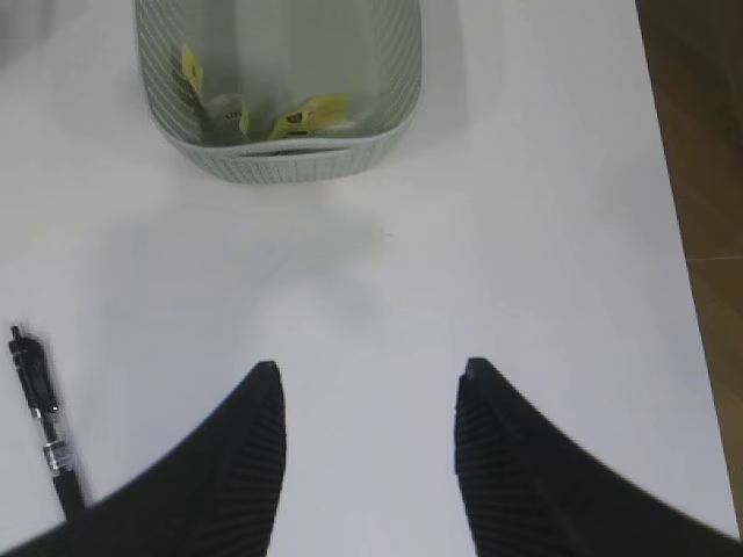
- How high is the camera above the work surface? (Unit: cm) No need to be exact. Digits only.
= 37
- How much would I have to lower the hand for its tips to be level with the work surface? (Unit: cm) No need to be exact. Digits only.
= 25
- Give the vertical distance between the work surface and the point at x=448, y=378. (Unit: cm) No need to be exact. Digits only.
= 0
